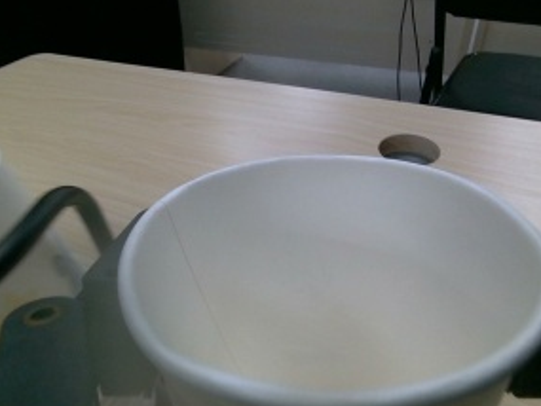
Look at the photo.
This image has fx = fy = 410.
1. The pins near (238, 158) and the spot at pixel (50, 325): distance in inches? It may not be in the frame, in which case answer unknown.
unknown
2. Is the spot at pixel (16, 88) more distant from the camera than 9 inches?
yes
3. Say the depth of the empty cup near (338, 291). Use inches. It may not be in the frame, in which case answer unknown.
about 4.3 inches
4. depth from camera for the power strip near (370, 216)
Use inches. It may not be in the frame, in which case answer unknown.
unknown
